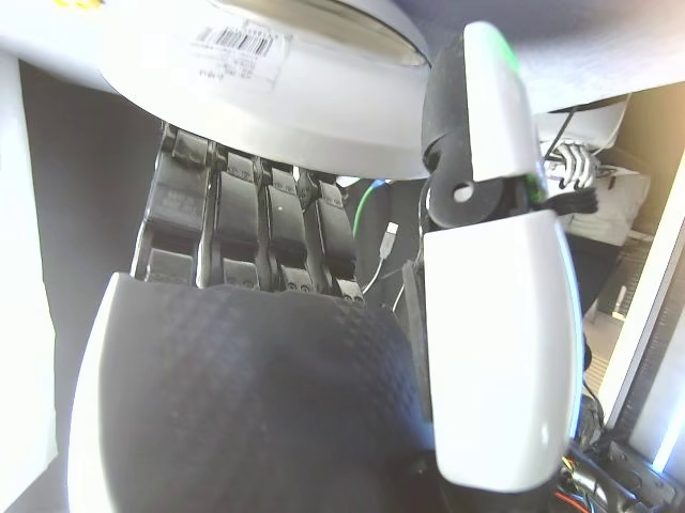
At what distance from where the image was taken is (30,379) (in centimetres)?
52.7

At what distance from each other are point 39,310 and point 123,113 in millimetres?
400

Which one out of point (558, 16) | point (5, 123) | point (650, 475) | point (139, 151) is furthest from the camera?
point (139, 151)

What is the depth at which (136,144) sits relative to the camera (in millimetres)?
706

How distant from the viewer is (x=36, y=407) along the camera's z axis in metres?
0.542

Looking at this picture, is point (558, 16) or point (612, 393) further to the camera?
point (612, 393)

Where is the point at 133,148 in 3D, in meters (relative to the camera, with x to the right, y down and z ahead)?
(-0.443, -0.269, 0.705)

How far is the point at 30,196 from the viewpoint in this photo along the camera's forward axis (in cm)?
53.6

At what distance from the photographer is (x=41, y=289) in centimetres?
54.7

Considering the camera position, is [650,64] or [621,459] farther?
[621,459]

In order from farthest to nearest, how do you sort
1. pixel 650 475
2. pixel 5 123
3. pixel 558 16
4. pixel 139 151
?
pixel 139 151 → pixel 5 123 → pixel 650 475 → pixel 558 16

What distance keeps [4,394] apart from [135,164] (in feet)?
1.523

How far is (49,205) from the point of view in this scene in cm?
58.0

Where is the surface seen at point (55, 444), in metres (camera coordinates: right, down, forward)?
(-0.520, 0.284, 0.600)

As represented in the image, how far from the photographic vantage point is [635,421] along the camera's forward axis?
0.402m

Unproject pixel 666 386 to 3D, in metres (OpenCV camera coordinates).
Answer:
(0.342, 0.115, 0.376)

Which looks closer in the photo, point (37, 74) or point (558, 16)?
point (558, 16)

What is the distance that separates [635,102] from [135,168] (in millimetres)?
1128

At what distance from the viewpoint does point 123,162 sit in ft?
2.299

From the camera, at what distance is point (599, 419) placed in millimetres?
441

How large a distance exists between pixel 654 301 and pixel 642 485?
7.85 inches

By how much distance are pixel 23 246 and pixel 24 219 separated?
41mm
